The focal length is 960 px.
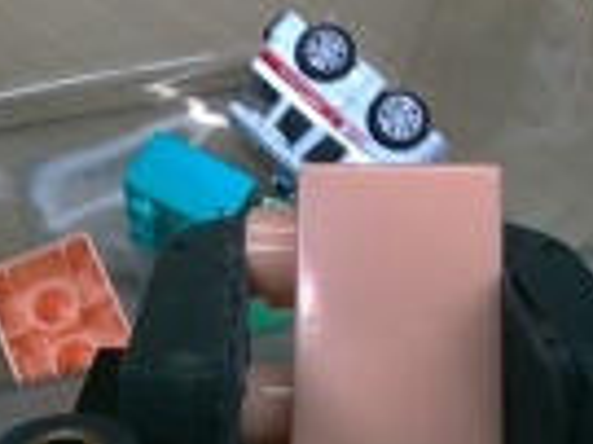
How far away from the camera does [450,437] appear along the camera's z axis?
0.091m

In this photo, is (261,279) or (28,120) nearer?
(261,279)

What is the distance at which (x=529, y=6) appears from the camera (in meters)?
0.234

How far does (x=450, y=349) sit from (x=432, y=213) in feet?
0.046

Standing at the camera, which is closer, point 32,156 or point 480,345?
point 480,345

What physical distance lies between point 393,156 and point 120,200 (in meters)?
0.086

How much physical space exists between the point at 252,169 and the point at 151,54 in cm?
5.4

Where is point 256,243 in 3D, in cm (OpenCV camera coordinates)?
(-0.4, 0.2, 10.5)

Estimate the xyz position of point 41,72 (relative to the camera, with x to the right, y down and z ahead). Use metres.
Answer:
(-0.083, -0.049, 0.310)

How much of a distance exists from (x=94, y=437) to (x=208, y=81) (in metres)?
0.250

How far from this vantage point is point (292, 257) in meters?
0.103

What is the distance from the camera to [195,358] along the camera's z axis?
7.7 cm

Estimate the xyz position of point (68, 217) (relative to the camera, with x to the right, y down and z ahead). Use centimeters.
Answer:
(-6.9, -0.1, 28.9)

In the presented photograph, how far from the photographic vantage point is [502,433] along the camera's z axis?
0.090 metres

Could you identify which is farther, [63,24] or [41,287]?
[63,24]

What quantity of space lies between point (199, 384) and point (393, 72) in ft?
0.826

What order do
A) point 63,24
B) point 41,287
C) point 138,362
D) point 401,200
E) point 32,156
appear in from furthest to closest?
point 63,24 → point 32,156 → point 41,287 → point 401,200 → point 138,362

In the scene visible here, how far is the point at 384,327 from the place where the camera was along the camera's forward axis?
0.307 feet

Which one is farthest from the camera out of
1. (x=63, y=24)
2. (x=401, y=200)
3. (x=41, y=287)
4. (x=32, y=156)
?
(x=63, y=24)

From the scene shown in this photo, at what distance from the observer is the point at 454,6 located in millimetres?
271

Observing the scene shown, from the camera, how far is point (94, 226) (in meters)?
0.287

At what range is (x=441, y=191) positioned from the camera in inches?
3.90

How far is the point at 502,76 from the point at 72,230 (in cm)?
13.3
